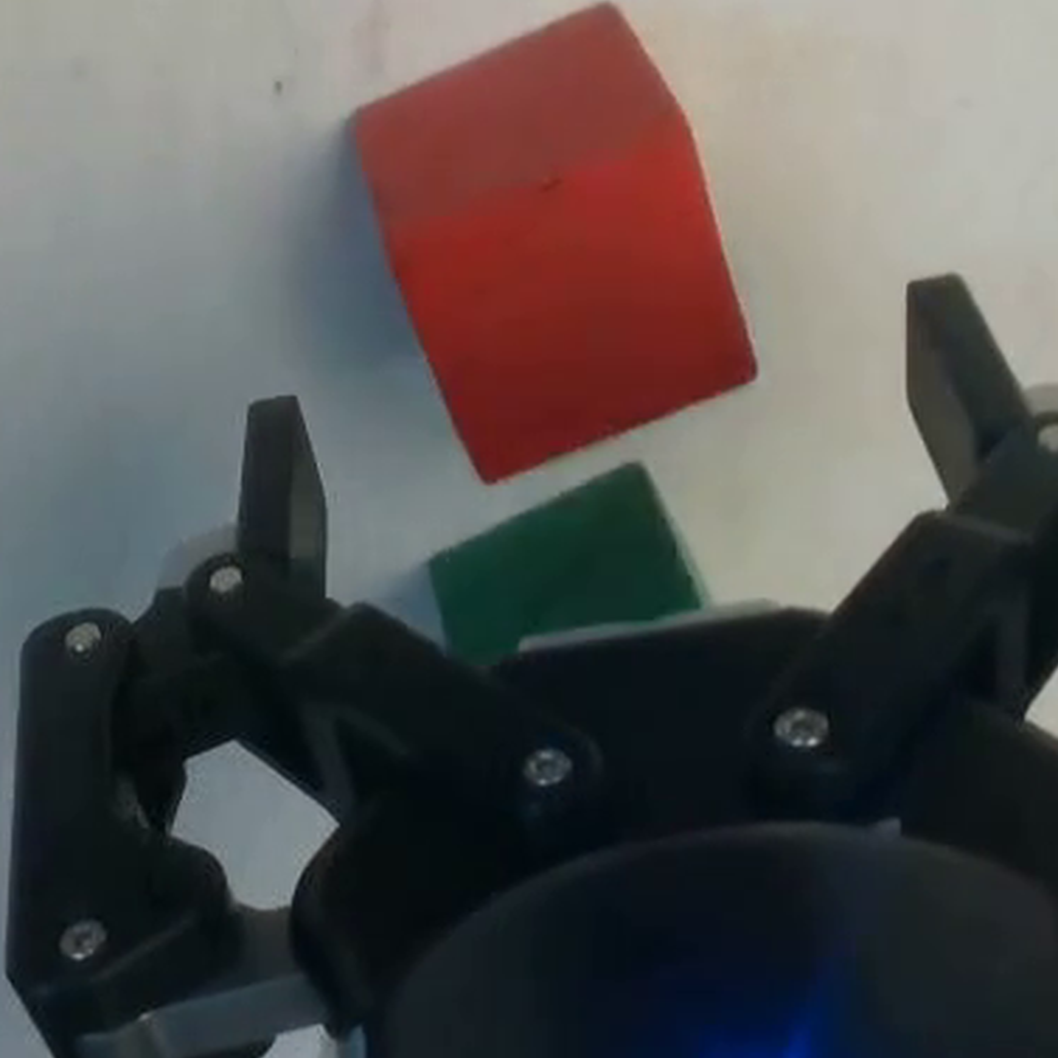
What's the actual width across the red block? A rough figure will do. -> 0.05m
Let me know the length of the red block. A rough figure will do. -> 0.07m
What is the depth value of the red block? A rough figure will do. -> 0.26m
